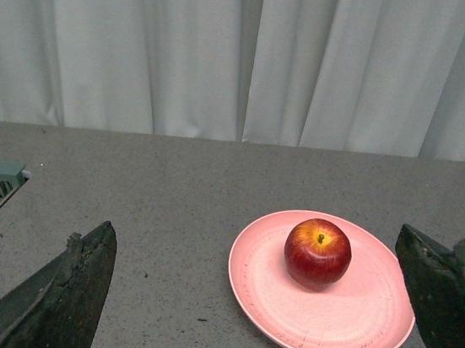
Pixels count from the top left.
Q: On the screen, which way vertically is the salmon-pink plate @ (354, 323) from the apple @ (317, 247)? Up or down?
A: down
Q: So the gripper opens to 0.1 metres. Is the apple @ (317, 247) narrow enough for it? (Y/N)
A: Y
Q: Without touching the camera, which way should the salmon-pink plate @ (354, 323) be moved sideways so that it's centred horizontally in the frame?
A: left
